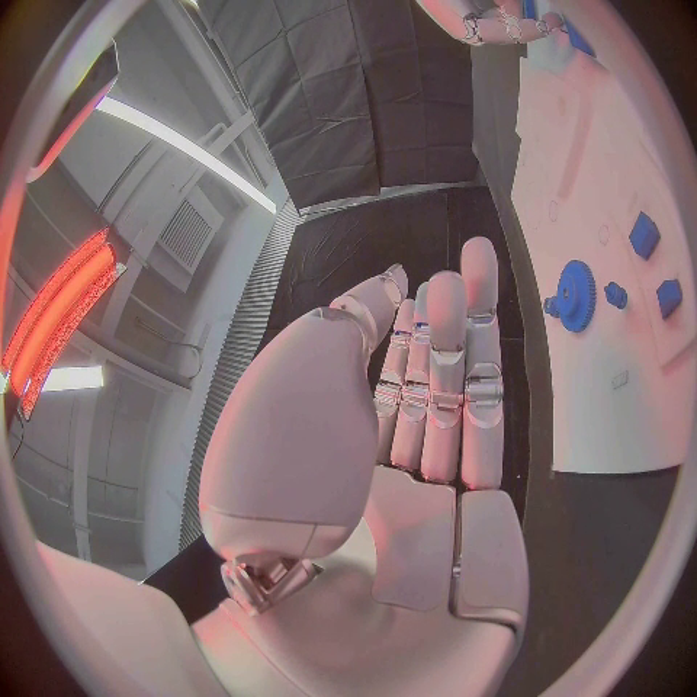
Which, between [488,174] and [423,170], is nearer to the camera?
[488,174]

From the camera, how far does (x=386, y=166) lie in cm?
106.9

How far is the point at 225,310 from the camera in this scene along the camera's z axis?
4.554ft

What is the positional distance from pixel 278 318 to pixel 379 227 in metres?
0.717

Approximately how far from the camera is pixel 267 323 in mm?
1085

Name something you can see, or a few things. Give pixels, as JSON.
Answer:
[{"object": "blue gear", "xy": [575, 296]}]

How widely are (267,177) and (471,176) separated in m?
2.506

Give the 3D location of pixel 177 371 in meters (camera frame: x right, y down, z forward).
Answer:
(-1.526, 0.147, 1.319)

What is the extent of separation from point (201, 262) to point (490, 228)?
235.6 centimetres

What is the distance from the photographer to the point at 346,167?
1047 mm

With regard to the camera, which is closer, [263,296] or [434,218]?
[434,218]

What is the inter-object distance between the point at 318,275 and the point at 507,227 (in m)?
0.922

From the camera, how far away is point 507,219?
312mm

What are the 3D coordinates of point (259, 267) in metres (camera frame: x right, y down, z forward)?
(-0.720, -0.510, 1.374)

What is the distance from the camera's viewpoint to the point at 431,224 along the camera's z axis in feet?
3.061

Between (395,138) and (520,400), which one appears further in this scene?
(395,138)

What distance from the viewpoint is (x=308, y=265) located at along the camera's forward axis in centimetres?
112.6

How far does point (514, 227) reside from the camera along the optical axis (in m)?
0.282
